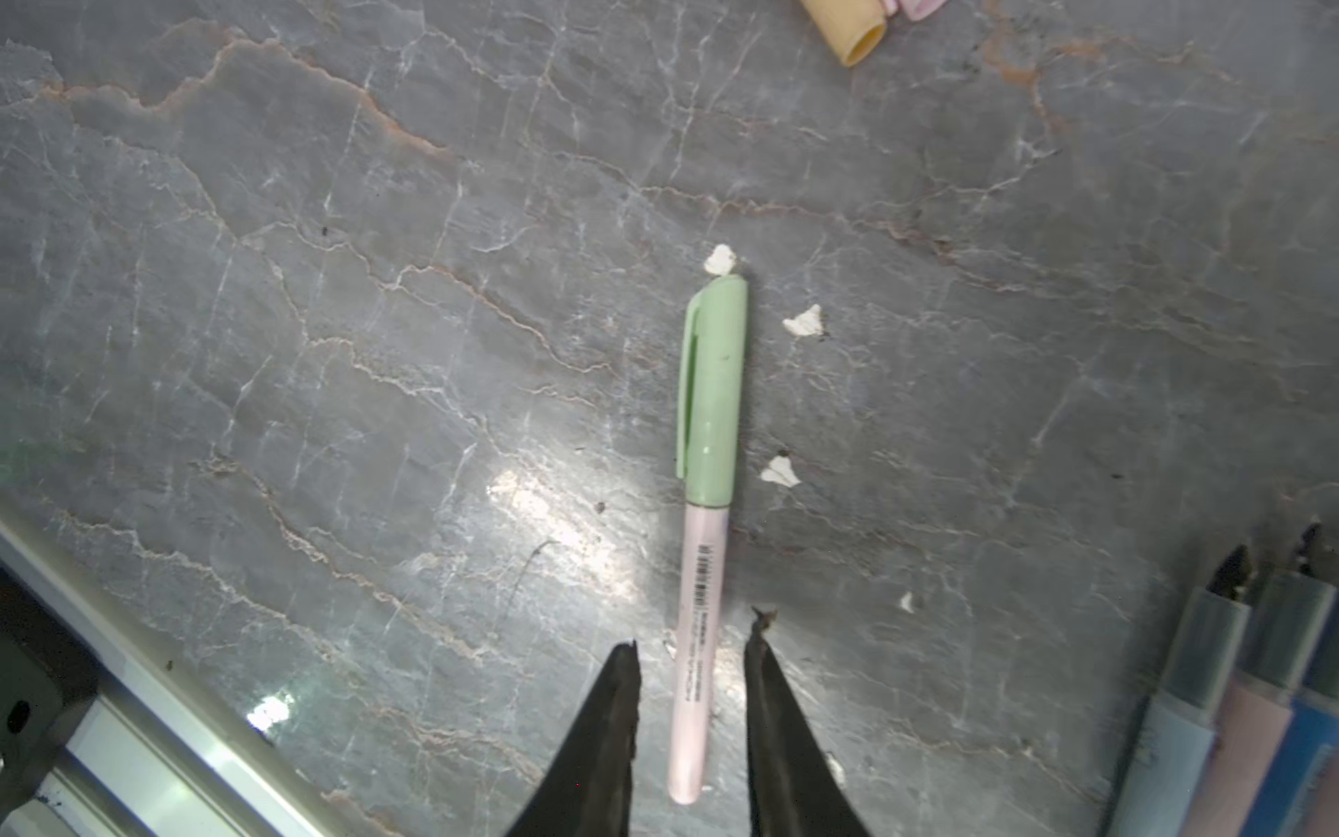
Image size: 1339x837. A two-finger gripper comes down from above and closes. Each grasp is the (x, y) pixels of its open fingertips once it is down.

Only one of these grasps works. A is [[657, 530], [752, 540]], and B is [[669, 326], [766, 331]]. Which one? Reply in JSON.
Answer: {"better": "A", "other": "off_balance"}

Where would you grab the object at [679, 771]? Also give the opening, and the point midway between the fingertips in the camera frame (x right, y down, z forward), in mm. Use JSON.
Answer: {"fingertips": [[645, 534], [764, 543]], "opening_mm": 34, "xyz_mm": [5, 37, 136]}

